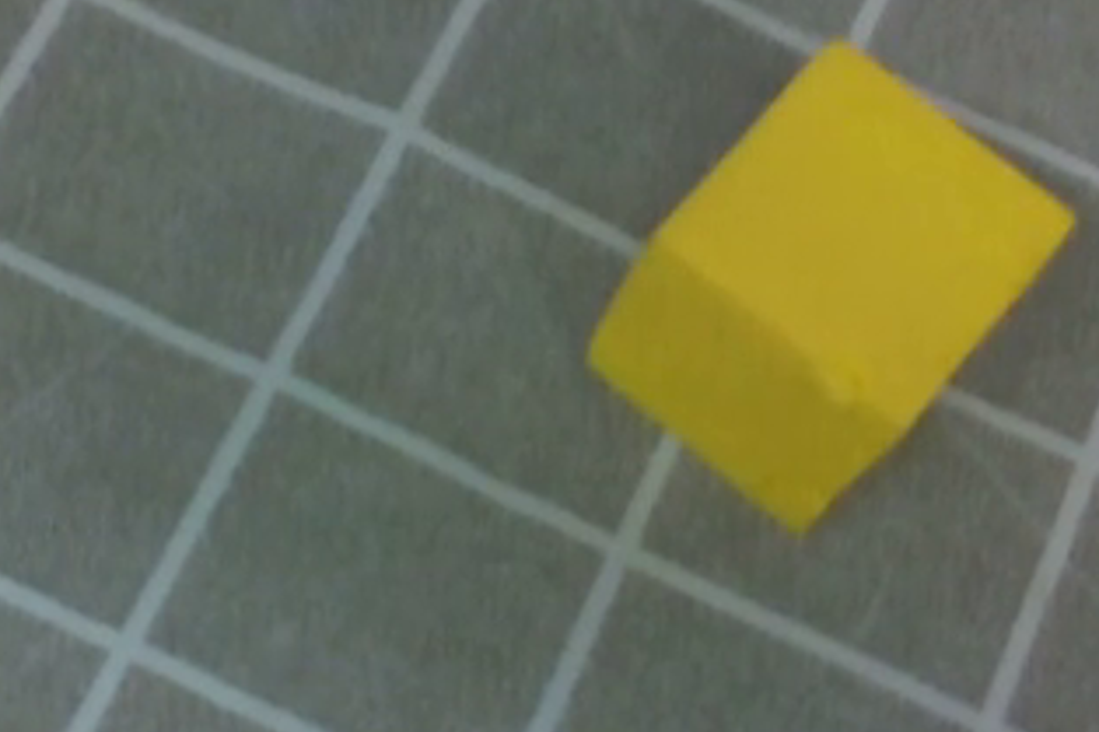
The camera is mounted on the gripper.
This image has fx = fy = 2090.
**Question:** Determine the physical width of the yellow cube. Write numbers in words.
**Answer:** Thirty-four millimetres.

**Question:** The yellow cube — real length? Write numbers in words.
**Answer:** Forty-nine millimetres.

